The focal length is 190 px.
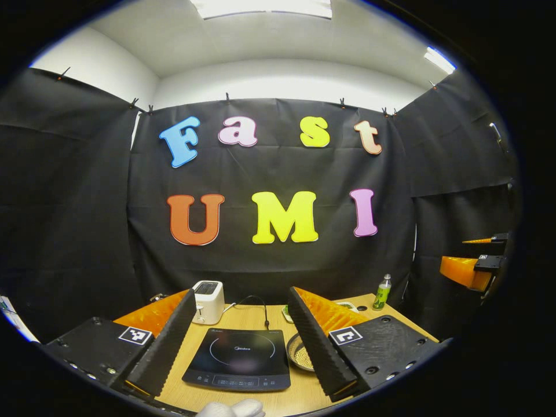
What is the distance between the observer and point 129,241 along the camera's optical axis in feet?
2.464

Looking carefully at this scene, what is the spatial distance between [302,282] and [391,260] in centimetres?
55.7

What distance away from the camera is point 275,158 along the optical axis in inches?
38.40

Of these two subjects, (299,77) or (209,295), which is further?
(299,77)

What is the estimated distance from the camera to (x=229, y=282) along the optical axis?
2.743 feet

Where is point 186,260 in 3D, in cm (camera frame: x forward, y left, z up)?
(82.4, 45.6, -30.3)

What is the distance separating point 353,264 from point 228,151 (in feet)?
3.216

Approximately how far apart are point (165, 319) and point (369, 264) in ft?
3.572

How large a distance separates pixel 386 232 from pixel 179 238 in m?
1.141

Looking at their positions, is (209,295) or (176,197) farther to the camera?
(176,197)

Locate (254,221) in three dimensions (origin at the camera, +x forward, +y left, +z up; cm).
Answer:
(91.5, 11.6, -7.4)

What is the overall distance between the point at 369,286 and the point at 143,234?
52.42 inches

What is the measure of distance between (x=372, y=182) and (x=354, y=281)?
0.651 meters

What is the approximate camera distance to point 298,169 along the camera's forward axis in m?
0.989

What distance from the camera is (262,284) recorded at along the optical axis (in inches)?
33.75

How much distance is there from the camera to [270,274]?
2.854 feet

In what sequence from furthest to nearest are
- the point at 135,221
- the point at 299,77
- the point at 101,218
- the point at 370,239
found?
the point at 299,77 → the point at 370,239 → the point at 135,221 → the point at 101,218

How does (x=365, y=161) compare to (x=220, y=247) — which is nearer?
(x=220, y=247)

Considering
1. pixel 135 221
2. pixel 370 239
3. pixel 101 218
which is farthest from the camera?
pixel 370 239

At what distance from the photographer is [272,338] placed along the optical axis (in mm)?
460

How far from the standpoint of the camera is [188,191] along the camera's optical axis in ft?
2.850

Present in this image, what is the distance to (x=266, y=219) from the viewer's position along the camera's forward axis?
926 mm

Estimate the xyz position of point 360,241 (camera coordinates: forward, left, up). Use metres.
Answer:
(0.948, -0.466, -0.201)
